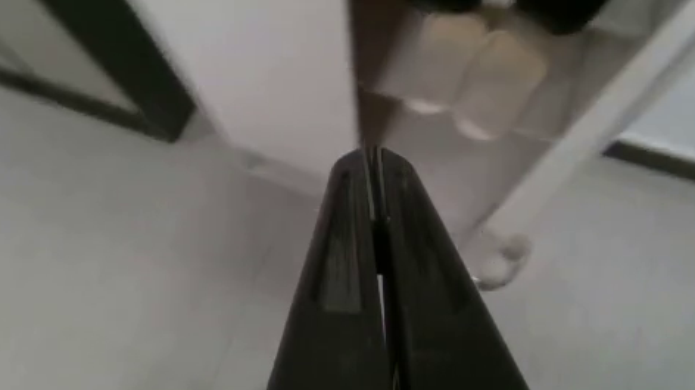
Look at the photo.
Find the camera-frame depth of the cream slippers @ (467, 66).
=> 71.9 cm
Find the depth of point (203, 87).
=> 75.8 cm
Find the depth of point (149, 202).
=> 102.1 cm
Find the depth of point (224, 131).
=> 92.1 cm
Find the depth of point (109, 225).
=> 100.5 cm
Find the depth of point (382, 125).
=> 95.9 cm
